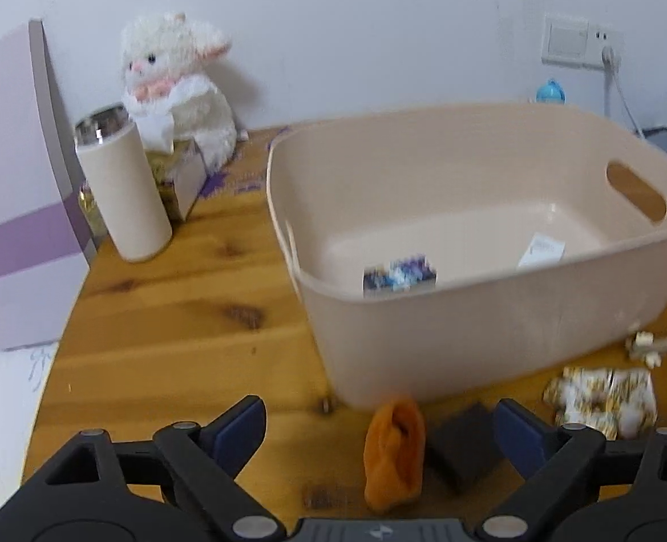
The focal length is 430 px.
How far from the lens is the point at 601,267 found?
0.594 ft

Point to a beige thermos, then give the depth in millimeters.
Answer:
(121,185), 354 millimeters

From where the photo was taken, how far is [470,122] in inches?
13.16

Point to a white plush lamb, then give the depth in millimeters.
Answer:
[174,82], 466 millimeters

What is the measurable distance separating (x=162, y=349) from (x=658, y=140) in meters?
0.851

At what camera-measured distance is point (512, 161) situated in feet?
1.185

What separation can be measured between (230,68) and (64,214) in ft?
1.076

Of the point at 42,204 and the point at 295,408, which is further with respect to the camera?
the point at 42,204

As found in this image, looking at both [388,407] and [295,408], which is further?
[295,408]

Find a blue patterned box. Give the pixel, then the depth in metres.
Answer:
(399, 275), 0.309 metres

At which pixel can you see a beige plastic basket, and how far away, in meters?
[494,340], 0.207 meters

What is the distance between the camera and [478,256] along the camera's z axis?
0.348 metres

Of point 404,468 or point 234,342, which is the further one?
point 234,342

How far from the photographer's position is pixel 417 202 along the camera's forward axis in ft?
1.224

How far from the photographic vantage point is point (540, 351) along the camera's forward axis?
23.0cm

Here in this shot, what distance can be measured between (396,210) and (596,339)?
0.664ft

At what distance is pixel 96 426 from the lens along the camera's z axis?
265 mm

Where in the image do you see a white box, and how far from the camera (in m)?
(541, 249), 0.328 m

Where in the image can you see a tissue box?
(181, 180)

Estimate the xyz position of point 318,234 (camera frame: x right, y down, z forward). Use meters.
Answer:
(-0.013, -0.031, 0.366)

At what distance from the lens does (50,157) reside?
20.20 inches

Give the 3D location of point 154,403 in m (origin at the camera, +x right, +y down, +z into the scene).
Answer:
(-0.131, 0.092, 0.278)

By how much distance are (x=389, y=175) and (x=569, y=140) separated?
0.578 ft
